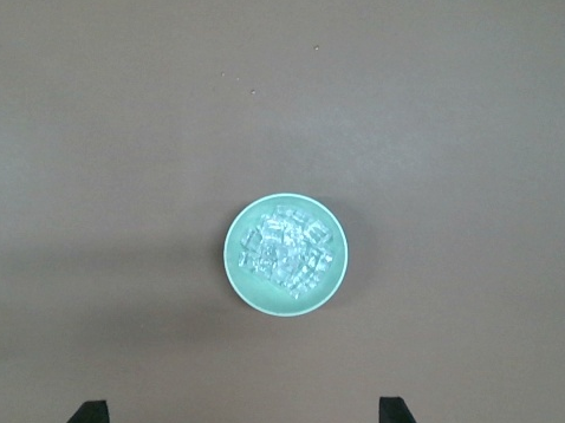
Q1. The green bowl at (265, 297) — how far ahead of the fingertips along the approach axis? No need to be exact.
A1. 36 centimeters

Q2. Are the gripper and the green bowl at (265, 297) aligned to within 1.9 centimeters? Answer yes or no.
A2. no

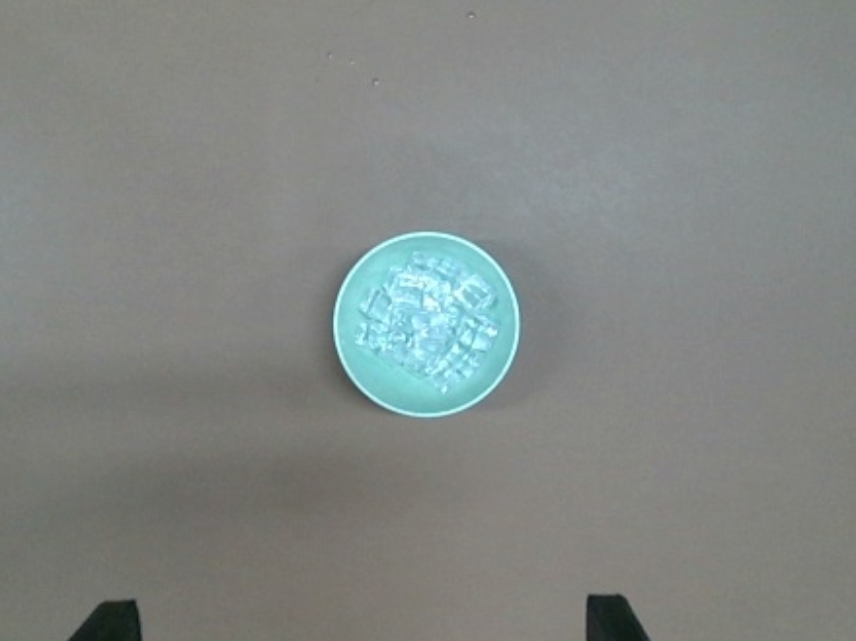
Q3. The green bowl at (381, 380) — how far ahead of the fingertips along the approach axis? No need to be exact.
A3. 41 centimeters

